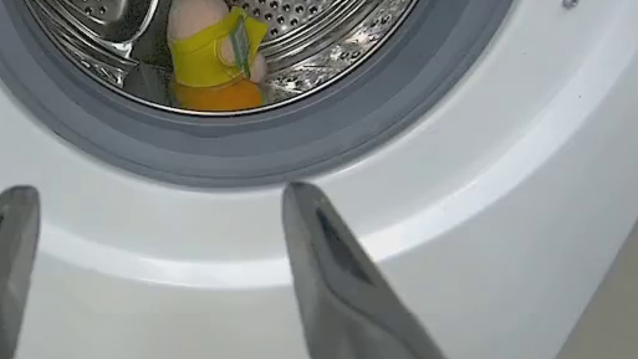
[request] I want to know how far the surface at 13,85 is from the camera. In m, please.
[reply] 0.358 m
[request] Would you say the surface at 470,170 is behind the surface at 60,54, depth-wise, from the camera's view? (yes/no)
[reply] yes
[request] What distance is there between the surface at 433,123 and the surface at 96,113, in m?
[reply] 0.231 m
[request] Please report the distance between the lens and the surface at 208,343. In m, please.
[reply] 0.499 m
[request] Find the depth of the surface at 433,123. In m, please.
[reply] 0.440 m
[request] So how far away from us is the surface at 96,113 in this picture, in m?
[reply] 0.397 m
